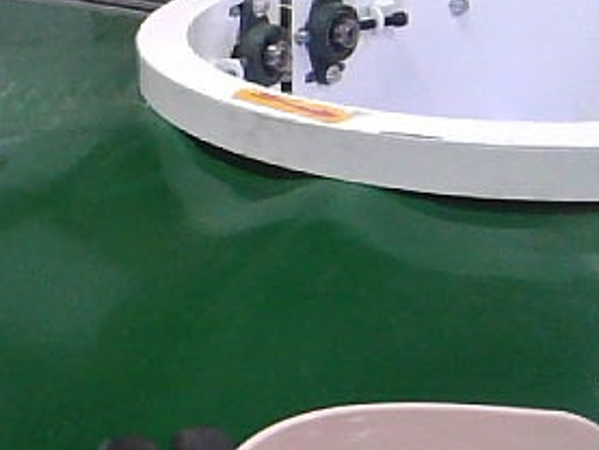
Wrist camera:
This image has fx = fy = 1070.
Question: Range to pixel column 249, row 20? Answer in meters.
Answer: 0.954 m.

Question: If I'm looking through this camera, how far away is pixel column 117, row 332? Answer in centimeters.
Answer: About 46.9 cm from the camera.

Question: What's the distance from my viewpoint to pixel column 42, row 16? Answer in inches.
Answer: I'd estimate 41.1 in.

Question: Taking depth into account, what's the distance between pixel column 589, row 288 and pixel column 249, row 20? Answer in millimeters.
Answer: It's about 525 mm.

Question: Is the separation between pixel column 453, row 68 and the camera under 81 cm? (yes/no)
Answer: no

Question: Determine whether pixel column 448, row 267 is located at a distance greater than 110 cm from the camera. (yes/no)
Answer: no

